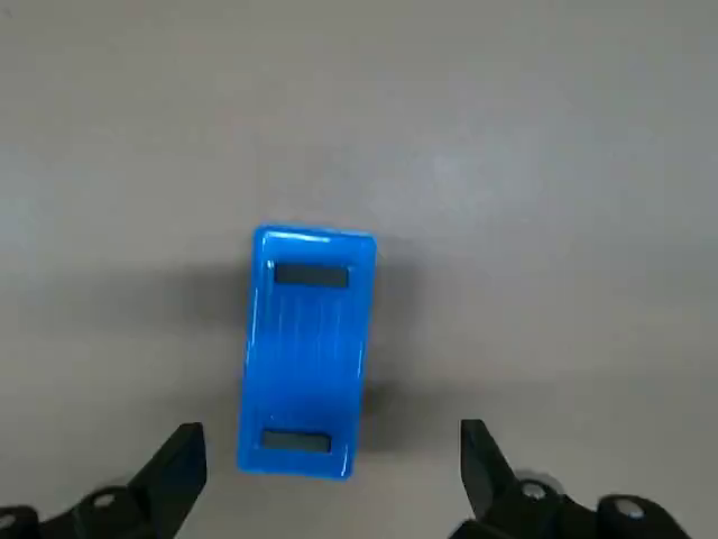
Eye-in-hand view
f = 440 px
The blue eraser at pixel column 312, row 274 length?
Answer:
0.107 m
